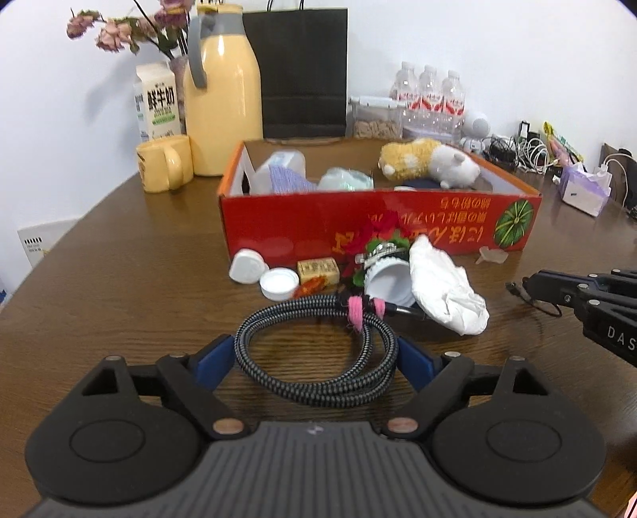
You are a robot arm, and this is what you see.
What distance is the small yellow block at pixel (319,269) from the camera at? Round it.
In camera coordinates, the small yellow block at pixel (319,269) has a depth of 9in.
How far do you reckon the plush toy at pixel (430,163) is from the yellow jug at pixel (223,108)? Round it.
The plush toy at pixel (430,163) and the yellow jug at pixel (223,108) sit about 13in from each other.
Say the depth of the plush toy at pixel (430,163). Round it.
The photo places the plush toy at pixel (430,163) at a depth of 14in.
Please compare the red cardboard box at pixel (292,222) and the yellow jug at pixel (223,108) and say which is nearer to the camera.
Weighing the red cardboard box at pixel (292,222) against the yellow jug at pixel (223,108) for camera distance, the nearer is the red cardboard box.
Is the camera closer to the spot at (294,312) than to the white cup at pixel (388,275)? Yes or no?
Yes
Please compare the spot at (505,81) and the spot at (227,99) and say which is nearer to the camera.
Of the spot at (505,81) and the spot at (227,99), the shallower in depth is the spot at (227,99).
